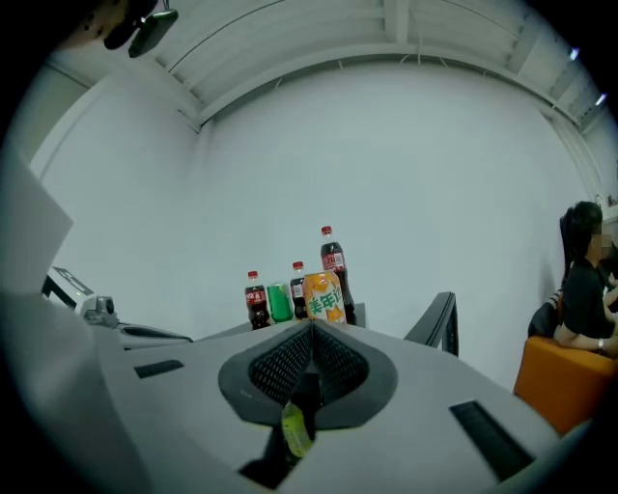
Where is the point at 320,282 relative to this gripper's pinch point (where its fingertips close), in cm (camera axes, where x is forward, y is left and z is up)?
(12.0, -2.1, -0.2)

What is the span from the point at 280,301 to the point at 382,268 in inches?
14.94

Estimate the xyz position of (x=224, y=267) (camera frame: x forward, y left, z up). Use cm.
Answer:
(70.7, 45.9, -10.9)

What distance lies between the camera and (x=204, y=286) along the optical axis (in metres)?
0.727

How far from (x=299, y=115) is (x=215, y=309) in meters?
1.290

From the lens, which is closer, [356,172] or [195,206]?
[356,172]

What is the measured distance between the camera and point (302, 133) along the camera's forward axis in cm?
72.3

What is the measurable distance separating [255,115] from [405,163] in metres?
1.175

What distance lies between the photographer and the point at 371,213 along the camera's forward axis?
21.81 inches

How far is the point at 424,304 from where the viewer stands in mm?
441

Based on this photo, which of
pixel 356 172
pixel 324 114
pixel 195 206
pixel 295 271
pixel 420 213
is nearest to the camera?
pixel 295 271

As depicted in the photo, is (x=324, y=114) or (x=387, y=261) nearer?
(x=387, y=261)

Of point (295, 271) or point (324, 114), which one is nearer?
point (295, 271)

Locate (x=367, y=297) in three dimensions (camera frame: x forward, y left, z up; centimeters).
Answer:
(51.0, -21.0, -18.8)

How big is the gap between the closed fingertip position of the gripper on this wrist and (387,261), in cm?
49.8

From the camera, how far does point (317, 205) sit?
624 mm

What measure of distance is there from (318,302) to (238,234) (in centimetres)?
65.2

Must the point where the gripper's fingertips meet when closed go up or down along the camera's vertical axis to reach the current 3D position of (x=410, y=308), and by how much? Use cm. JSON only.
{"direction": "down", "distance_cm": 17.2}

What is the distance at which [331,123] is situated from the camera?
0.683m

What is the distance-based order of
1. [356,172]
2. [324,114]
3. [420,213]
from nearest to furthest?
[420,213]
[356,172]
[324,114]

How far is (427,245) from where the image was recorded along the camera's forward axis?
0.473 m

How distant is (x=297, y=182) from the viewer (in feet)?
2.202

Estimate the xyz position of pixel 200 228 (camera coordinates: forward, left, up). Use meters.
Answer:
(0.810, 0.714, 0.123)

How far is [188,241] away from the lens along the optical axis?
811 millimetres

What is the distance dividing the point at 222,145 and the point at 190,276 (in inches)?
40.11

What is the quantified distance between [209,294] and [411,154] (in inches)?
50.09

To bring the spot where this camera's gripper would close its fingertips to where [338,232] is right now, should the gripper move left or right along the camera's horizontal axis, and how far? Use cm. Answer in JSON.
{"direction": "right", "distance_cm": 11.7}
